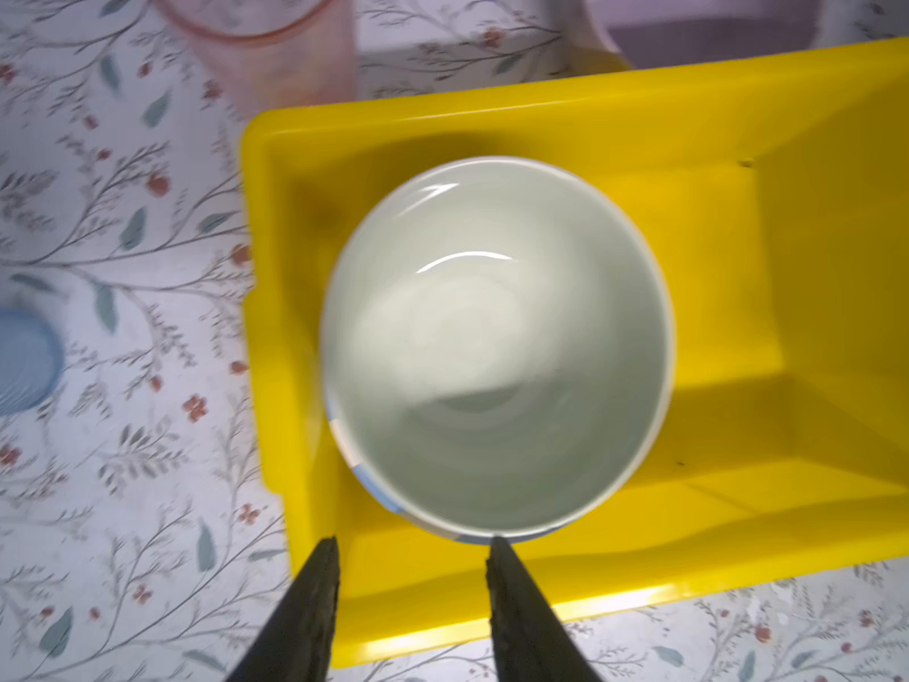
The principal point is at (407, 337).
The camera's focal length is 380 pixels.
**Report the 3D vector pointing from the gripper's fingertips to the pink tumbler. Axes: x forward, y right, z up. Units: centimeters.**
(5.1, -4.9, 15.4)

